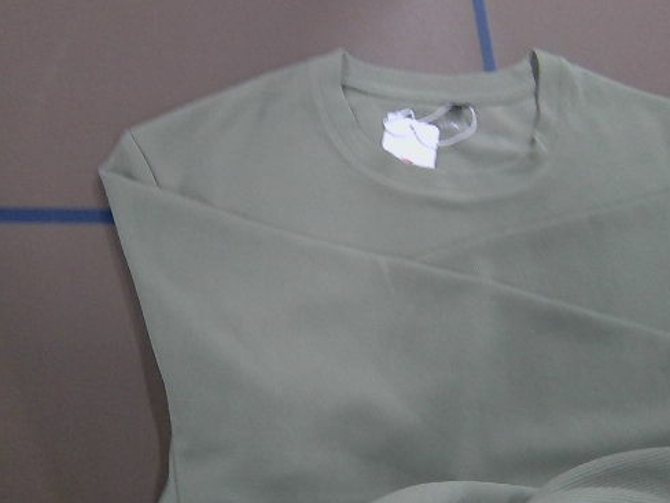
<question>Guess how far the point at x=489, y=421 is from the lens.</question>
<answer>43 cm</answer>
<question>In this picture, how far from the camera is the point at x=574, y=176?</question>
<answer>50 cm</answer>
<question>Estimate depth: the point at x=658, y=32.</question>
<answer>57 cm</answer>
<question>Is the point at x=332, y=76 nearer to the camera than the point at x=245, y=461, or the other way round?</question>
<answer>the point at x=245, y=461</answer>
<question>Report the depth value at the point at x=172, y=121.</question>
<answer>44 cm</answer>
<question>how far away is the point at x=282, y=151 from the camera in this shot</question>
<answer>45 cm</answer>
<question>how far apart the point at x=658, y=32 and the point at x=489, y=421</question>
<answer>38 cm</answer>
